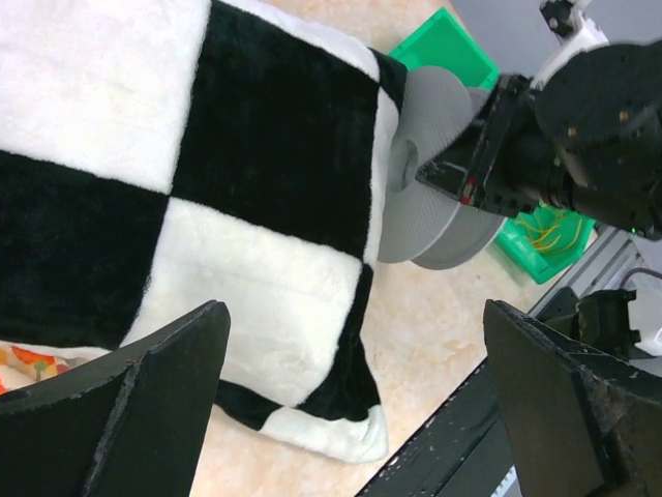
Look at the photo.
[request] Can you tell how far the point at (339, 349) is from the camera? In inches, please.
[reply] 14.0
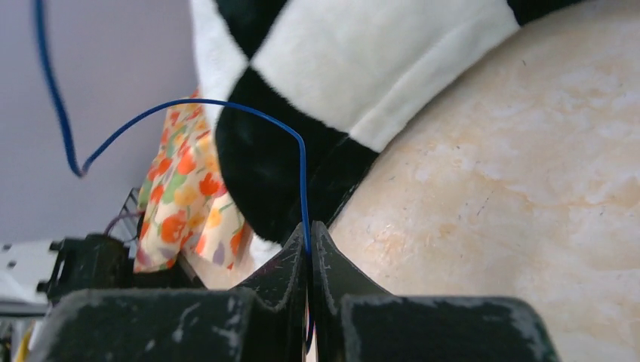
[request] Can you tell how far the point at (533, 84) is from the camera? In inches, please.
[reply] 10.1
